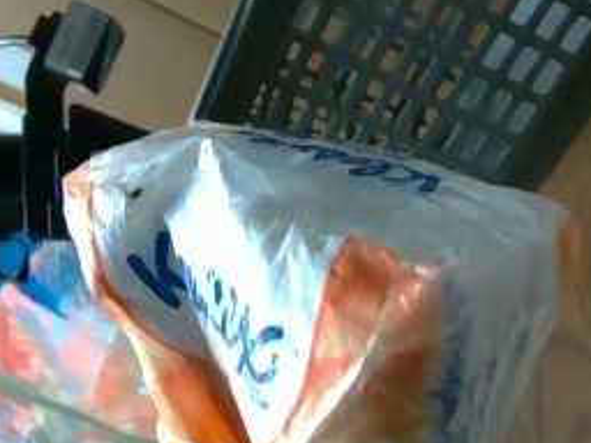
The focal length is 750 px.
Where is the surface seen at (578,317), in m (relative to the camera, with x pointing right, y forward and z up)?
(0.185, 0.475, -0.062)

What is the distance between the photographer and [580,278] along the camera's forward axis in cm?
49.3

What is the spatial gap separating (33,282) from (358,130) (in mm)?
686

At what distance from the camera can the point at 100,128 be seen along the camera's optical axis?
38.9 cm

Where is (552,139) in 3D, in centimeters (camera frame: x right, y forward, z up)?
(20.5, 59.2, 6.5)

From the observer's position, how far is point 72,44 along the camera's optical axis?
1.387 ft

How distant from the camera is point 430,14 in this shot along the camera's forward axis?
21.04 inches

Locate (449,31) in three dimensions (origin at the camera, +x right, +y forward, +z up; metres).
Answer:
(0.110, 0.540, 0.134)

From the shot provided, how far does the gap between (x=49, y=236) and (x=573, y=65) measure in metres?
0.39

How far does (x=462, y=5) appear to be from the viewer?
1.740 ft

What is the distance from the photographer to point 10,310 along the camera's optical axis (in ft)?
3.66

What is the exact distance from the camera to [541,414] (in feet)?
1.53

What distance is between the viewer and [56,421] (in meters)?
1.19

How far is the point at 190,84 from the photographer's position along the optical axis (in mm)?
943
